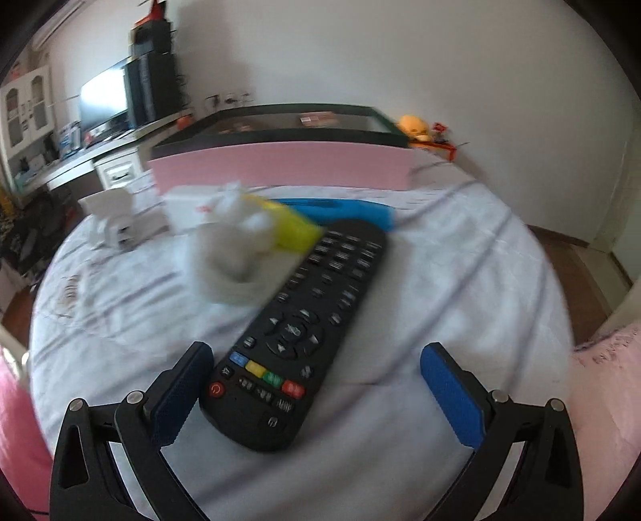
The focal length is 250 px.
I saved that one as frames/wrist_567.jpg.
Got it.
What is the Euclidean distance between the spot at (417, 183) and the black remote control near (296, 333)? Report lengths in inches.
8.6 inches
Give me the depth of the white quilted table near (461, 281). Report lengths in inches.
5.3 inches
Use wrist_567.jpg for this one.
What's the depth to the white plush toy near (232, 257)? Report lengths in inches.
4.4 inches
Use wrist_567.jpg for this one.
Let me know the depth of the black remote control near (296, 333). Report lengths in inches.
3.9 inches
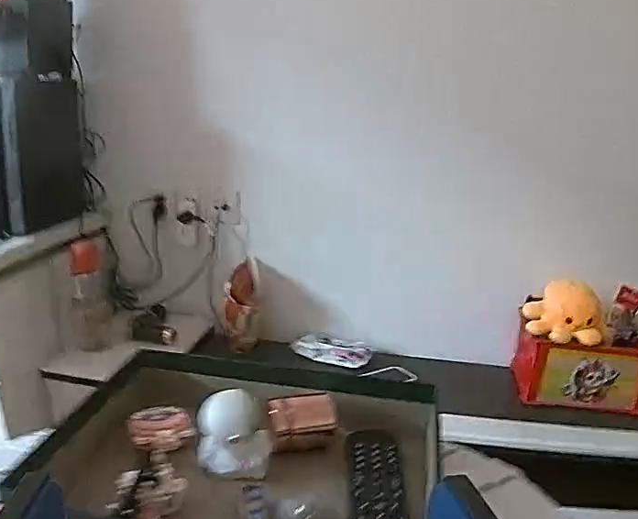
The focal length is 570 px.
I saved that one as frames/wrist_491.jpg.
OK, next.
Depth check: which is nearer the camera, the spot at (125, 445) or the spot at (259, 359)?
the spot at (125, 445)
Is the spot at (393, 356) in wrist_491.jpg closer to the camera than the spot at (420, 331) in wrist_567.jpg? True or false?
false
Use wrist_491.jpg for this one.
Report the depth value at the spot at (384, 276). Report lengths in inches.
53.9 inches
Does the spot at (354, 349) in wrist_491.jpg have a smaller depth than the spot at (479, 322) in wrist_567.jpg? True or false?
false
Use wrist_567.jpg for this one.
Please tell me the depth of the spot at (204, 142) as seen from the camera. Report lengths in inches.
7.8 inches
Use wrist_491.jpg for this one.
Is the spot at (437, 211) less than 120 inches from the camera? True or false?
true
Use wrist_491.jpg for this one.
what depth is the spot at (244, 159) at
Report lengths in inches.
53.5 inches
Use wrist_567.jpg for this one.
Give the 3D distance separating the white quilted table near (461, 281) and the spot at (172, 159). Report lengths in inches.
10.9 inches
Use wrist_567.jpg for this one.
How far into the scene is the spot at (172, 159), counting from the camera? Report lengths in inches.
8.1 inches
